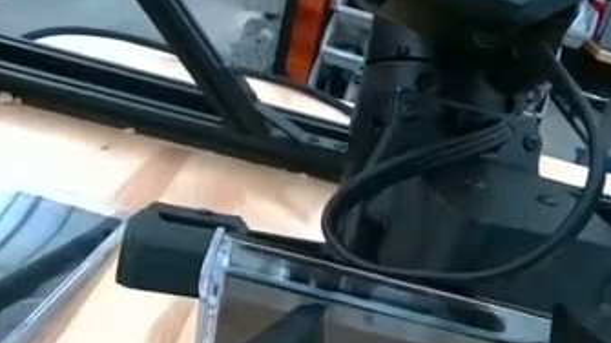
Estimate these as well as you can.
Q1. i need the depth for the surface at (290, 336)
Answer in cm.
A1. 8.8cm

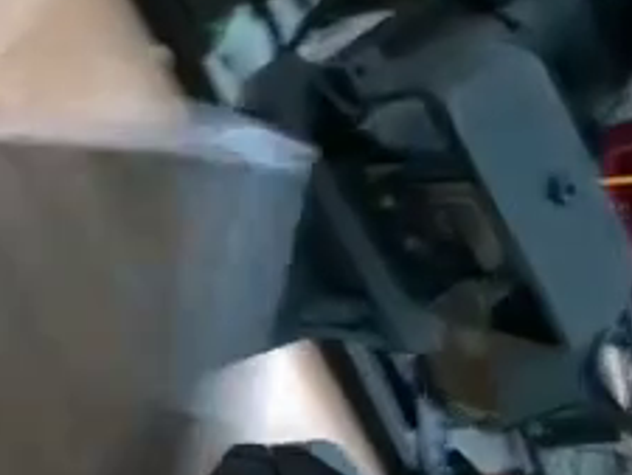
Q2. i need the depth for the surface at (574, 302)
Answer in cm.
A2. 16.7cm

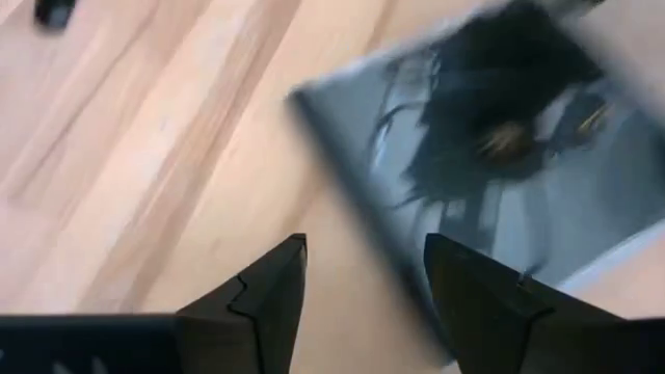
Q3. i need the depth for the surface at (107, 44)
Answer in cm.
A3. 16.4cm

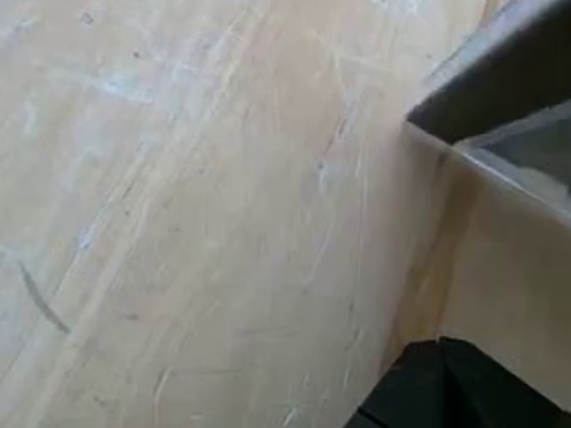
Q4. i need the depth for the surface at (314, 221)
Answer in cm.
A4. 9.2cm

